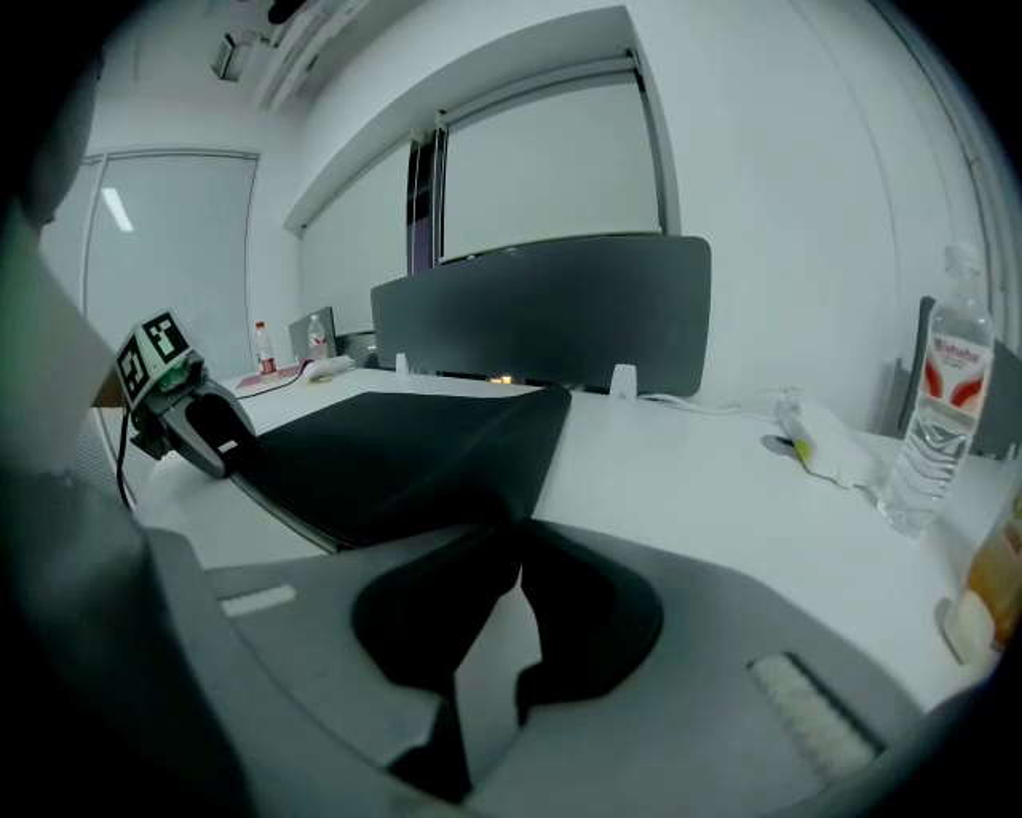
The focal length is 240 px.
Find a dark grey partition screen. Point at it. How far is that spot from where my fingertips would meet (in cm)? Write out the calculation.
Where the fingertips would meet: pixel (498, 519), depth: about 10.7 cm
Dark grey partition screen: pixel (545, 312), depth: about 37.9 cm
Forward = object depth - fingertip depth = 37.9 - 10.7 = 27.2 cm
Right of the fingertips: about 5.9 cm
Down from the fingertips: about -20.9 cm
Distance = sqrt(forward^2 + right^2 + down^2) = sqrt(27.2^2 + 5.9^2 + (-20.9)^2) = 34.8 cm
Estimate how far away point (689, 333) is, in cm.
28.5
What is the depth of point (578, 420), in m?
0.30
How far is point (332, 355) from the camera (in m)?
0.81
